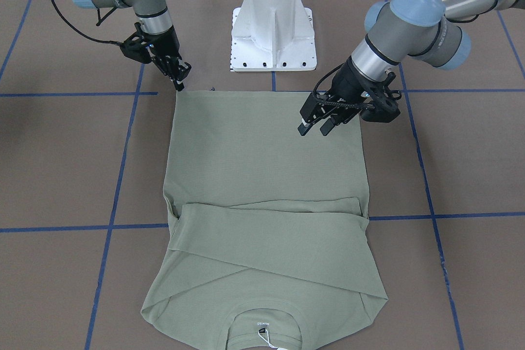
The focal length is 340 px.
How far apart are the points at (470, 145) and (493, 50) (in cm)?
40.0
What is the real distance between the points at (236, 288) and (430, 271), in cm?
45.6
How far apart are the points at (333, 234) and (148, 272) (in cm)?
43.8
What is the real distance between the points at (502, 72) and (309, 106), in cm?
79.3
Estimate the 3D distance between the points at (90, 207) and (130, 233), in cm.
12.7
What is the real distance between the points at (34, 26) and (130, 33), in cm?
30.2
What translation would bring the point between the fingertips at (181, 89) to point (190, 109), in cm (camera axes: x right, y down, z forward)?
3.3, 6.1, -1.8
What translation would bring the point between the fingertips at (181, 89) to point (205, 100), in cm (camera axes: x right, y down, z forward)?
7.2, 3.2, -0.5
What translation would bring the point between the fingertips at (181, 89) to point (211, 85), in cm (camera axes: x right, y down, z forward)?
8.0, -1.9, 2.9
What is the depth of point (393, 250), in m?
0.814
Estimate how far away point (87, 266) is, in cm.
77.0
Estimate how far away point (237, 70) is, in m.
1.020
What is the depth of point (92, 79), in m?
0.985
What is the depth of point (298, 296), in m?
0.758
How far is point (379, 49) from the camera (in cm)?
55.0
